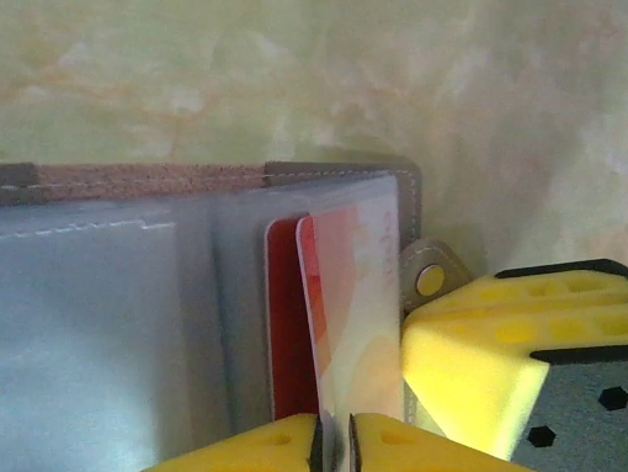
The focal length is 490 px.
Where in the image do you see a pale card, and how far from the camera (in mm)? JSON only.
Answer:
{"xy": [358, 292], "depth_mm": 109}

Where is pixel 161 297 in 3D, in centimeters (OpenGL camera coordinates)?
(-2.9, -1.2, -9.4)

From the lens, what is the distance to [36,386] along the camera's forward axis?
3.27 inches

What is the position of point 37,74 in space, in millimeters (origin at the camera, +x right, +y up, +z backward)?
(-49, 29, -88)

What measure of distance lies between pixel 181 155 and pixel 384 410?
0.258 feet

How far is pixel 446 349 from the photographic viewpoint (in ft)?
0.385

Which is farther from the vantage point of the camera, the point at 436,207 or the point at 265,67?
the point at 436,207

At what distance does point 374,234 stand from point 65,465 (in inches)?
3.06

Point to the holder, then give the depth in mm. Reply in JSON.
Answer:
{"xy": [63, 330], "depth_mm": 85}

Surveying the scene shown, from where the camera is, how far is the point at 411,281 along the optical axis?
13.3 cm

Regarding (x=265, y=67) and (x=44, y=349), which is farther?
(x=265, y=67)

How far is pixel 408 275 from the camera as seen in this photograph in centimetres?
13.2

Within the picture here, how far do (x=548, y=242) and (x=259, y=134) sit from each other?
0.130 meters

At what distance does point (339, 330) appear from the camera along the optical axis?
4.01 inches

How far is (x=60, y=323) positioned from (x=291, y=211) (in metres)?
0.047

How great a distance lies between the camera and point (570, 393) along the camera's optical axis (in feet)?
0.328

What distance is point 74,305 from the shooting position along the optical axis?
0.086 metres

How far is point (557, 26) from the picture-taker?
0.172 m

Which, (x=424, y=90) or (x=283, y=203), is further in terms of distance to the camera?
(x=424, y=90)
